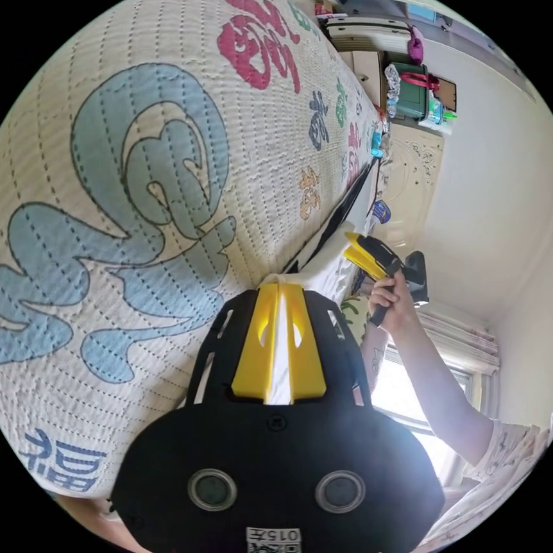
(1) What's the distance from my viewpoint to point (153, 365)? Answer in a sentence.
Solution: The z-distance from the camera to point (153, 365) is 8.9 centimetres.
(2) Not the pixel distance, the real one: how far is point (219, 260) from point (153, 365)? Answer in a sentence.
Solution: Point (219, 260) and point (153, 365) are 8.1 centimetres apart.
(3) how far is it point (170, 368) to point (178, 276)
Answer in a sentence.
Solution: The Euclidean distance from point (170, 368) to point (178, 276) measures 6.6 centimetres.
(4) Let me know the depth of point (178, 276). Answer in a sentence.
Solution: In this image, the depth of point (178, 276) is roughly 9.2 centimetres.
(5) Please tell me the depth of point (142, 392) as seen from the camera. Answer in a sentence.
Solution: In camera coordinates, point (142, 392) has a depth of 8.3 centimetres.
